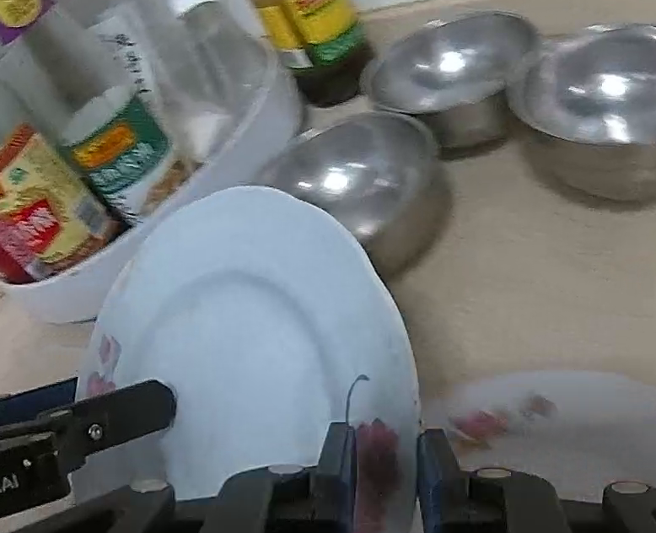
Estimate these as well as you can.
Can you estimate how far the spot at pixel column 621, row 78 is from the spot at pixel column 250, row 66?
Options: 48 cm | 28 cm
=> 28 cm
Which one is more distant from the lens: the spot at pixel column 527, row 305 or the spot at pixel column 395, row 277?
Options: the spot at pixel column 527, row 305 | the spot at pixel column 395, row 277
=> the spot at pixel column 395, row 277
Need depth of the spot at pixel column 62, row 76 from the camera.
Options: 59 cm | 35 cm
=> 35 cm
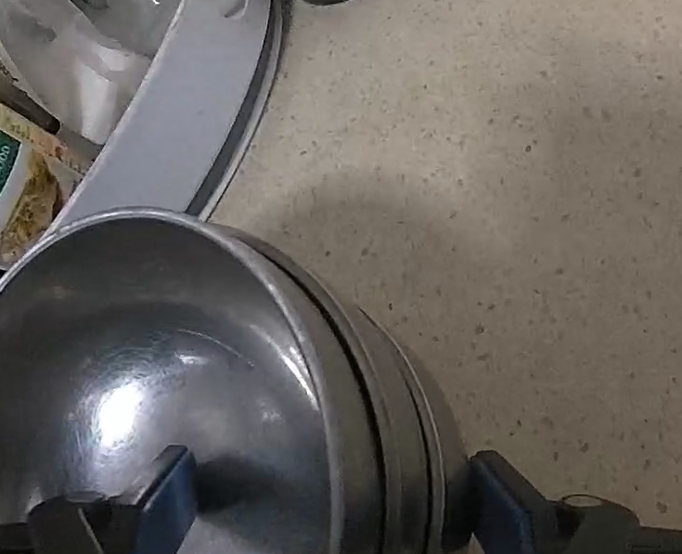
Can you estimate how far the spot at pixel column 160, row 159 is from the spot at pixel column 35, row 118?
Options: 7 cm | 32 cm | 12 cm | 20 cm
=> 7 cm
Which one is more distant from the lens: the spot at pixel column 577, row 131 or the spot at pixel column 238, row 443?
Options: the spot at pixel column 577, row 131 | the spot at pixel column 238, row 443
=> the spot at pixel column 577, row 131
Need depth of the spot at pixel column 257, row 518 from the camera.
Options: 65 cm | 30 cm | 14 cm
=> 14 cm
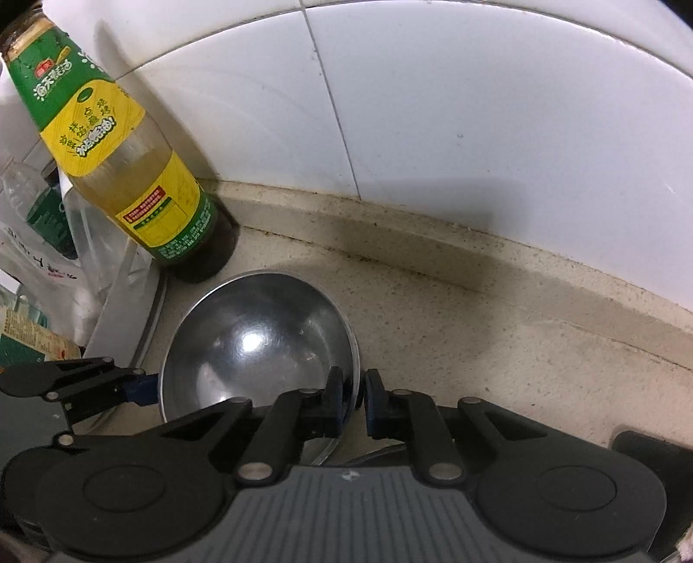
Can you estimate how far the spot at pixel column 521, row 187 is from the spot at pixel column 416, row 295?
Options: 6 cm | 2 cm | 10 cm | 4 cm
=> 10 cm
Which one is more distant from the lens: the spot at pixel column 233, row 218 or the spot at pixel column 472, row 176?
Options: the spot at pixel column 472, row 176 | the spot at pixel column 233, row 218
=> the spot at pixel column 233, row 218
Need depth of the spot at pixel column 247, row 279 from the camera.
Options: 37 cm | 16 cm | 25 cm
=> 16 cm
